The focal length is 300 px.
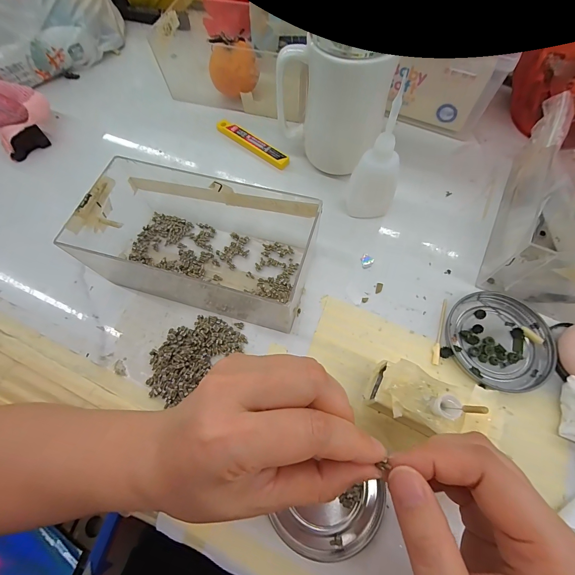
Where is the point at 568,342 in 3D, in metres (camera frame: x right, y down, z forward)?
(0.214, 0.042, 0.229)

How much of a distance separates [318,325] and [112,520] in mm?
395

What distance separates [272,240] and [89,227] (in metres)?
0.151

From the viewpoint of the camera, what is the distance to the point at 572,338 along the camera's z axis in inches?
9.01

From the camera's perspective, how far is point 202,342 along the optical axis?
24.9 centimetres

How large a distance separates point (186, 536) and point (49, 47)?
559 millimetres

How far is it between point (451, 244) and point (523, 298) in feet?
0.239

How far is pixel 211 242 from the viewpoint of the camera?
29.0 cm

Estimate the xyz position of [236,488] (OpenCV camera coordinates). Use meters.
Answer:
(-0.022, 0.089, 0.134)

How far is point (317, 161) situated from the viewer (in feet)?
1.040

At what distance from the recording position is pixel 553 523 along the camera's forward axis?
0.384 ft

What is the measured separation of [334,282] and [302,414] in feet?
0.528

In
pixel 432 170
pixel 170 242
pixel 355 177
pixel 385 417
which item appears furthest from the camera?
pixel 432 170

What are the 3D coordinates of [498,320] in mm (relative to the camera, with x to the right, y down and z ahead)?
(179, 28, 255)

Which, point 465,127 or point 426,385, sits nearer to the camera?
point 426,385

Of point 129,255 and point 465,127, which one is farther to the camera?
point 465,127

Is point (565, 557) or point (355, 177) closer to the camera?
point (565, 557)

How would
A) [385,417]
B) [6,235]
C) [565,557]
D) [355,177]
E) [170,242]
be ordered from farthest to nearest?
[6,235] > [170,242] > [355,177] > [385,417] > [565,557]

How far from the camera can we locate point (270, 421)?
12.3 cm

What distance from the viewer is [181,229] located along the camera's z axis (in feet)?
0.971

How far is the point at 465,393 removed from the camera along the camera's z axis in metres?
0.202

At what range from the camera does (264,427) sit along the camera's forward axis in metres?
0.120
